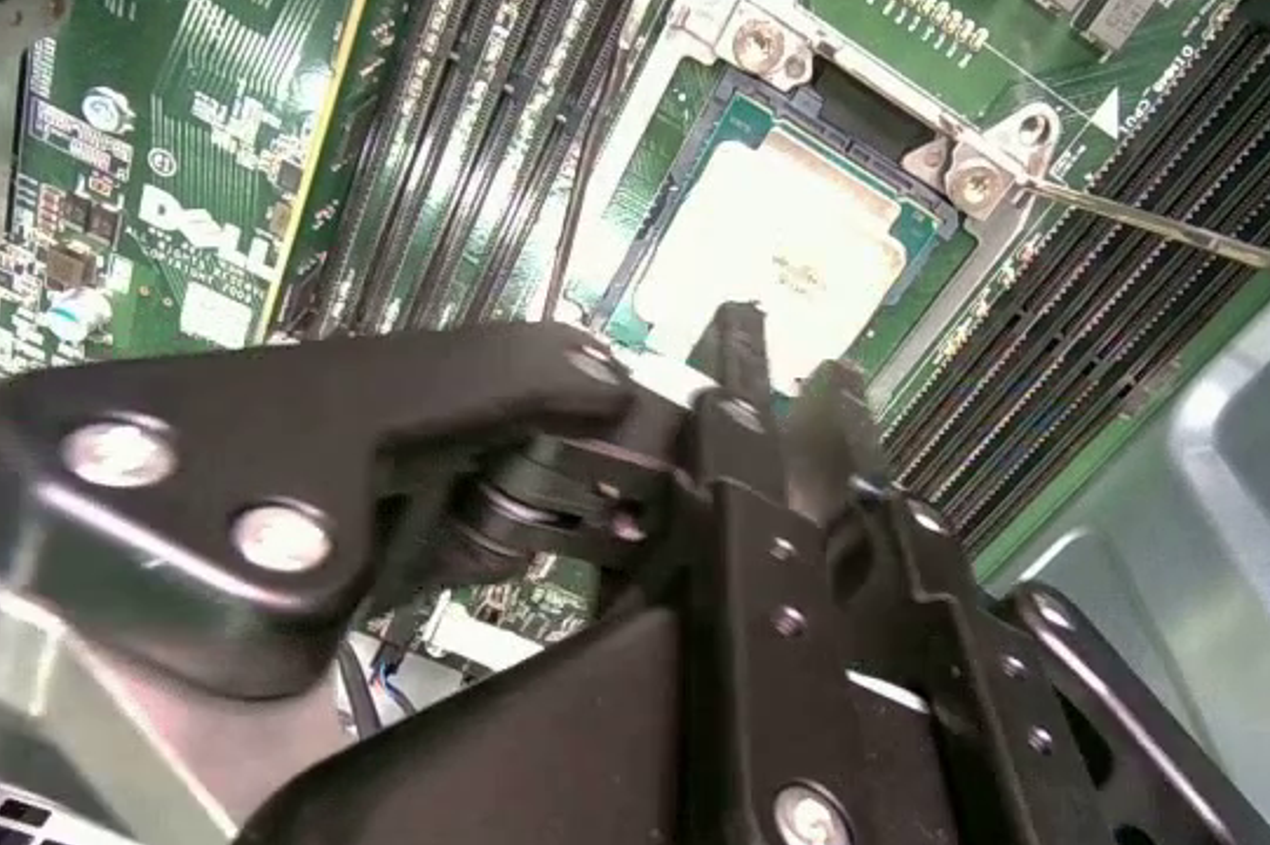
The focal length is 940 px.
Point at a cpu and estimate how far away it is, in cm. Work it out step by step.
Pixel: (785, 240)
Opposite edges: (679, 210), (861, 331)
Span in the image = √((861 - 679)² + (331 - 210)²) = 219 px
Real span ≈ 4.3 cm
Depth = focal length × real span / span in the image = 940 × 4.3 / 219 = 18.5 cm
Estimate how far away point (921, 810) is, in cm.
8.6
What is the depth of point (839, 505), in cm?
13.4
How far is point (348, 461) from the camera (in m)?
0.079
